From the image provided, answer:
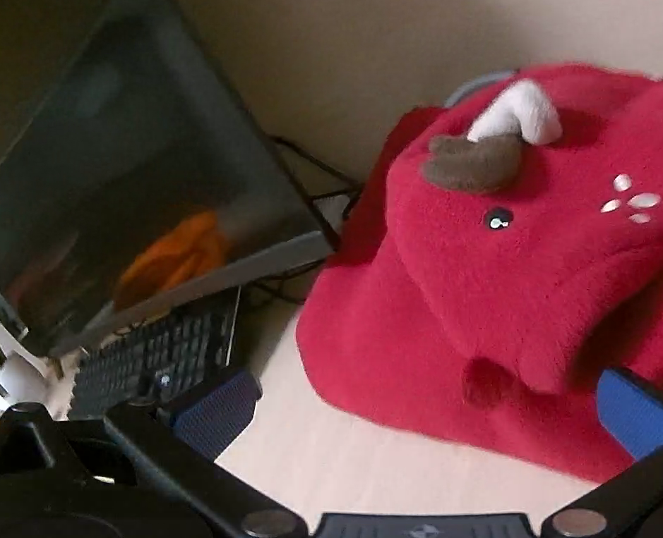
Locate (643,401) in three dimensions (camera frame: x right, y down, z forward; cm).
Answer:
(6.5, 2.9, 9.6)

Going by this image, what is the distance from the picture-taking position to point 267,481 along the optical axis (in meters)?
0.378

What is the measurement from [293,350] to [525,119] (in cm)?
32.5

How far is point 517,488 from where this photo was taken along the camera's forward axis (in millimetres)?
236

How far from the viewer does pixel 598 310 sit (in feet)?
0.530

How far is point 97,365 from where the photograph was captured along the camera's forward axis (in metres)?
0.656

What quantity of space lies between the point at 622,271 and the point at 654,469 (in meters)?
0.116

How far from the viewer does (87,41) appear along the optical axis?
30.8 cm

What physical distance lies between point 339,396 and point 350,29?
306 millimetres

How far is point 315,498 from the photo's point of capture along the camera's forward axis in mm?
333

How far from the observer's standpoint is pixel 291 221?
13.11 inches

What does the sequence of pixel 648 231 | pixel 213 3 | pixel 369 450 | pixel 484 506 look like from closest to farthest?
pixel 648 231, pixel 484 506, pixel 369 450, pixel 213 3

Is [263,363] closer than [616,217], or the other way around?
[616,217]

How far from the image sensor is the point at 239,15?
0.457 metres

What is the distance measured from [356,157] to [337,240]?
203 mm

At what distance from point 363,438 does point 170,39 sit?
277 mm

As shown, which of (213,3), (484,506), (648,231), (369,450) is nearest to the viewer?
(648,231)

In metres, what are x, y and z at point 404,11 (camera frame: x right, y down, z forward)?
(0.054, -0.213, 0.400)

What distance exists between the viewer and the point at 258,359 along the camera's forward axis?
50.5 cm

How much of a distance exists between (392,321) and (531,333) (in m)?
0.111

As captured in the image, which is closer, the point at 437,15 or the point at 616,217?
the point at 616,217

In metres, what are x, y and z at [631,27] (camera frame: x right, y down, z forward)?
(0.222, -0.185, 0.326)
